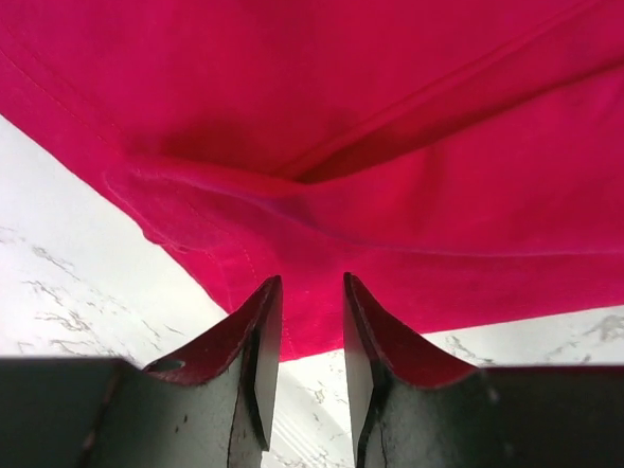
the surface at [299, 288] vs the surface at [499, 451] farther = the surface at [299, 288]
the surface at [113, 248] vs the surface at [12, 294] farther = the surface at [12, 294]
the surface at [192, 294] vs the surface at [336, 56] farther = the surface at [192, 294]
3D distance between the surface at [299, 288] and the surface at [499, 451] = 143 mm
camera-to-surface at [428, 353] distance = 80 mm
3D dist the surface at [113, 248] to the surface at [192, 294] = 41 mm
